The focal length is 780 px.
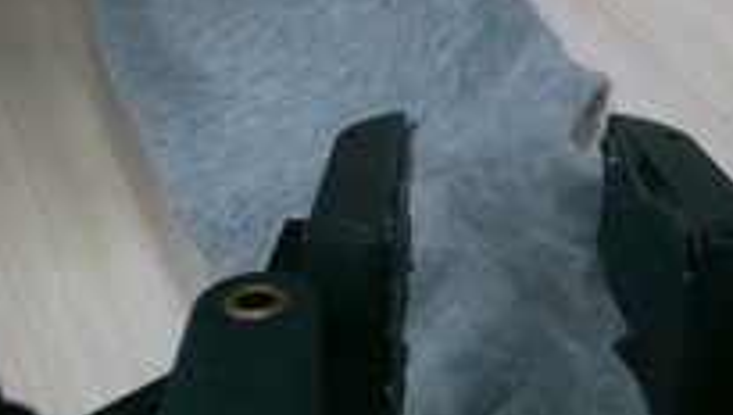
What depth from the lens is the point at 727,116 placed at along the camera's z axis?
0.16 meters

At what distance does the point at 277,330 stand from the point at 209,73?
12.6cm

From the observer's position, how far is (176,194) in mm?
166

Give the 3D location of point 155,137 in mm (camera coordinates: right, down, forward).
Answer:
(-45, -15, 173)

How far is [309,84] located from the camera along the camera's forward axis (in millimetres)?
176

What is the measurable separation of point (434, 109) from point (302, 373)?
0.361 ft

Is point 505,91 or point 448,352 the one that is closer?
point 448,352

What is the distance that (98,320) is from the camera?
0.534 ft

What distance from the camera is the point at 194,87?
0.18 metres

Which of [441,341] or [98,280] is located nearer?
[441,341]

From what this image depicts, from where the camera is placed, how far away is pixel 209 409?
59mm

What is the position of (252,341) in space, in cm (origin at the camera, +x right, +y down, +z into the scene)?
(-0.9, 1.1, 6.5)

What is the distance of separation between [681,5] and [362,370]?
0.444 ft

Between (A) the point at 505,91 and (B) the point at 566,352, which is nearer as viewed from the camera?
(B) the point at 566,352

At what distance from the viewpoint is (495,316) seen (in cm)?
12.5

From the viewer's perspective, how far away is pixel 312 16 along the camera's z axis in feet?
0.60

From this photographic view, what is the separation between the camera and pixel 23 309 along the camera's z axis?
6.56 inches

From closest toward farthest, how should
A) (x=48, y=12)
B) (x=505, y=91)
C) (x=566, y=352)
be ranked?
(x=566, y=352) < (x=505, y=91) < (x=48, y=12)

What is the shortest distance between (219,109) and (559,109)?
75mm

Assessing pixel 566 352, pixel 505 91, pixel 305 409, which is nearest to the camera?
pixel 305 409

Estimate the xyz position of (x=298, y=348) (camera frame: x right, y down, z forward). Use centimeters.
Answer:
(-0.5, 1.1, 6.4)

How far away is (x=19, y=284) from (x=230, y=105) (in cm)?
5.7

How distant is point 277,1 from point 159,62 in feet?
0.10
